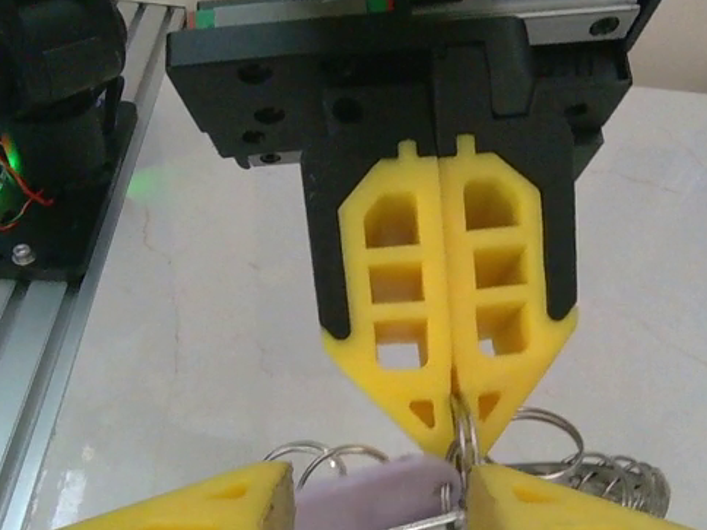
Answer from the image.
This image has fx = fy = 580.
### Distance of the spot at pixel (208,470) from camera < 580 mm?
Yes

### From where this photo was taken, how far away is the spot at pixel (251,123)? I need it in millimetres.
129

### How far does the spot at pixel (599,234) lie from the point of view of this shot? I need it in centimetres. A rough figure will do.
47

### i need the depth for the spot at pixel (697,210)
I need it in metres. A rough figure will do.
0.51

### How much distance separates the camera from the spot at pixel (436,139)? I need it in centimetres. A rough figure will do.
11

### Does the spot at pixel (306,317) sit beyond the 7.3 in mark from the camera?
Yes

